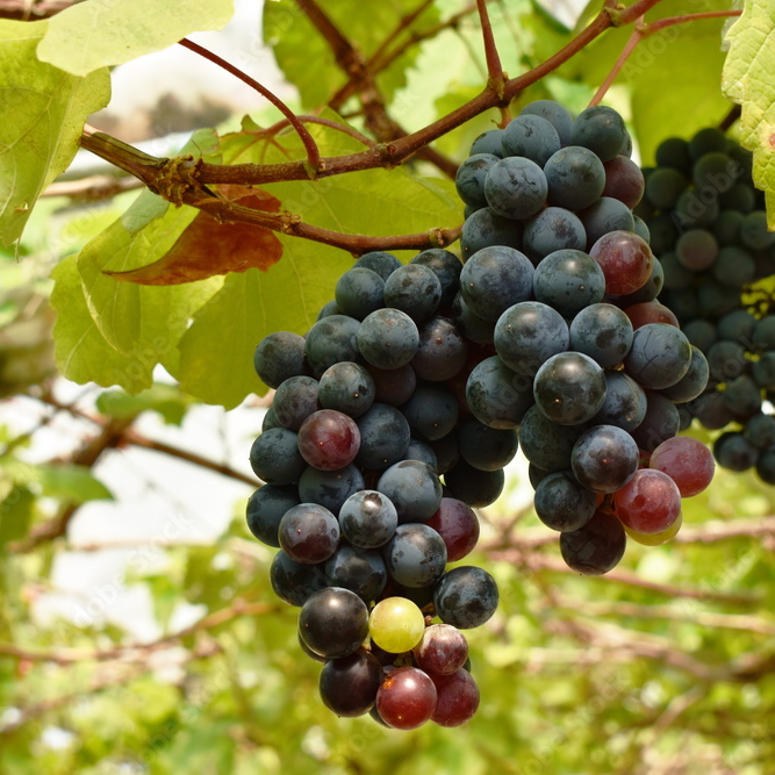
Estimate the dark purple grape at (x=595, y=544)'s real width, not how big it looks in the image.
19 mm

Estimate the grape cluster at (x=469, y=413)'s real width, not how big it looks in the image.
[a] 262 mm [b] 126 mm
b

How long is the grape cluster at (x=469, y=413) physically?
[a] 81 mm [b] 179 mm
b

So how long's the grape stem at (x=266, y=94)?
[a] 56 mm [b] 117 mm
a

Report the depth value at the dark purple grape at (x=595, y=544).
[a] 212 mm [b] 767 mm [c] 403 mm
c

